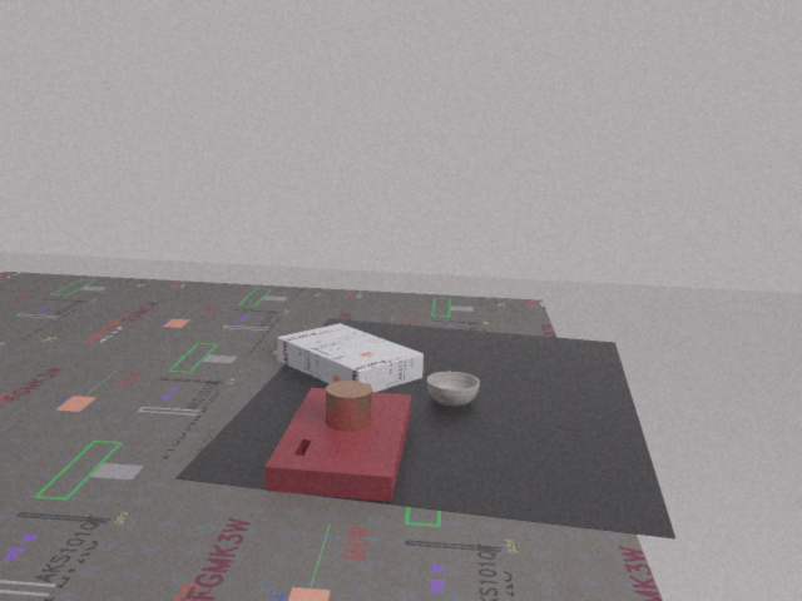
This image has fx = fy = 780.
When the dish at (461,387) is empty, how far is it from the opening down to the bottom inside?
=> 18 mm
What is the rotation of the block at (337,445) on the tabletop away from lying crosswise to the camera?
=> 84 deg
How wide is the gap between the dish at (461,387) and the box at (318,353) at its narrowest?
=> 42 mm
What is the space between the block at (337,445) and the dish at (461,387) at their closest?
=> 40 mm
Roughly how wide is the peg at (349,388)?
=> 47 mm
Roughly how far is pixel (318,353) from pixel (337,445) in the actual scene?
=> 244 mm
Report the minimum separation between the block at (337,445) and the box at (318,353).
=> 39 mm
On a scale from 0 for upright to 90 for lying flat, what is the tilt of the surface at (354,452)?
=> 90 deg
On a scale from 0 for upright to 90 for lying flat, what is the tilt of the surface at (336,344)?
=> 90 deg
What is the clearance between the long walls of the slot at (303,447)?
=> 10 mm
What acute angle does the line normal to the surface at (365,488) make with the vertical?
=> 90 deg
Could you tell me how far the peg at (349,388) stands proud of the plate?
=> 36 mm
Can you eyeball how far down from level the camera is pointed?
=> 15 deg
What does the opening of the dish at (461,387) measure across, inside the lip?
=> 59 mm
